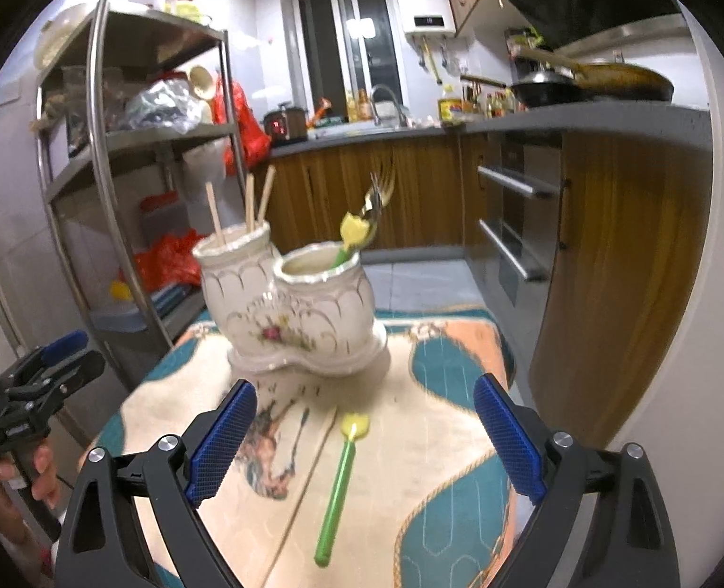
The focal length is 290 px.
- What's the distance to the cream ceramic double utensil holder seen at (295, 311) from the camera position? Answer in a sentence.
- The camera is 246 mm from the cream ceramic double utensil holder seen at (295, 311).
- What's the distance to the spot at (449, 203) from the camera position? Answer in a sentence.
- The camera is 1516 mm from the spot at (449, 203).
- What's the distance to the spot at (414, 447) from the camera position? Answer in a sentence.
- The camera is 206 mm from the spot at (414, 447).
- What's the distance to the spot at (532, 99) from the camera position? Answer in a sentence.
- The camera is 757 mm from the spot at (532, 99).
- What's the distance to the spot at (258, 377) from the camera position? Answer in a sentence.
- The camera is 303 mm from the spot at (258, 377).
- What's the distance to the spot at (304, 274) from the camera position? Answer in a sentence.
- The camera is 285 mm from the spot at (304, 274).
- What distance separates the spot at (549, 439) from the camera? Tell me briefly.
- Approximately 63 mm.
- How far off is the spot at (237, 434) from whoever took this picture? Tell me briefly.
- Somewhere near 87 mm.
